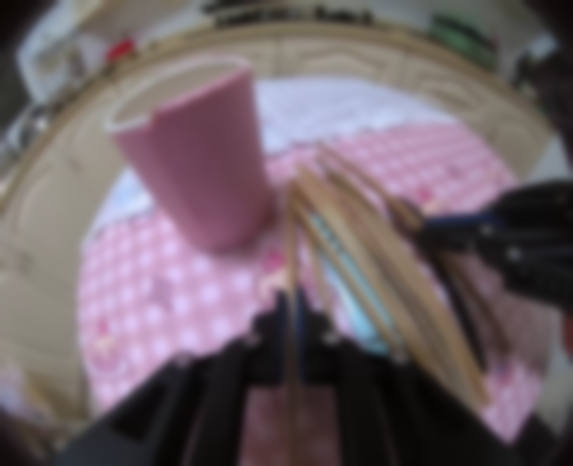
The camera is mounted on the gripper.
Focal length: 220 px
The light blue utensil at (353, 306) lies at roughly 5.0 in from the camera.
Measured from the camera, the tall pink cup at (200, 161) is 3.4 in away.
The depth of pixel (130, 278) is 5.7 in.
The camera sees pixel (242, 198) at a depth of 4.8 in.
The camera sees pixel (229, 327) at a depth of 5.0 in.
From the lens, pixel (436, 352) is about 4.1 in away.
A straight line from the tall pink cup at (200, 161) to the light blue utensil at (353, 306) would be 4.6 in long.
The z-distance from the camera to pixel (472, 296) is 4.7 in.
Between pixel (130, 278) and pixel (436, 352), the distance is 9.1 in.
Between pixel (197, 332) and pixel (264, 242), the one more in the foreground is pixel (197, 332).
